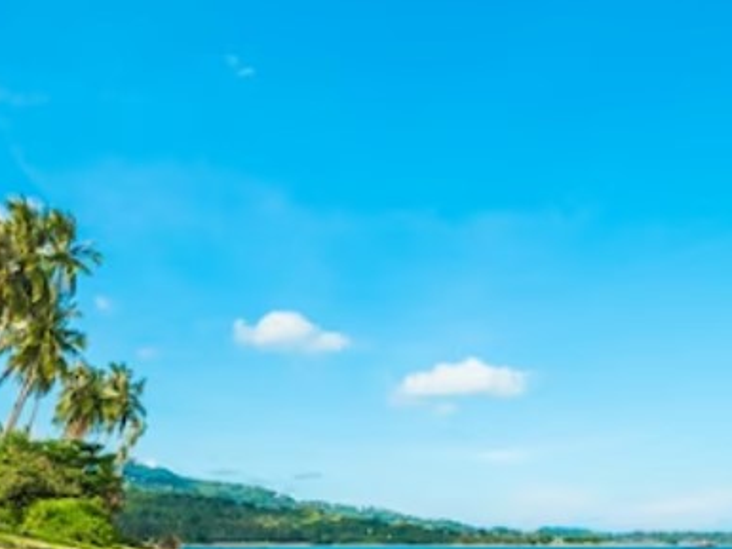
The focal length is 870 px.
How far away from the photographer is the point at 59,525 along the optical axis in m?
38.8

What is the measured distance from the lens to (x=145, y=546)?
62.7 meters

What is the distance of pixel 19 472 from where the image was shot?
40.7 meters

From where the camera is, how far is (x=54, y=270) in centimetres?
3891

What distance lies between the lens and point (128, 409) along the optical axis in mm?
70020

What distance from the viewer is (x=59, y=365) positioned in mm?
44404

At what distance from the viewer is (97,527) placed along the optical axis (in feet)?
134
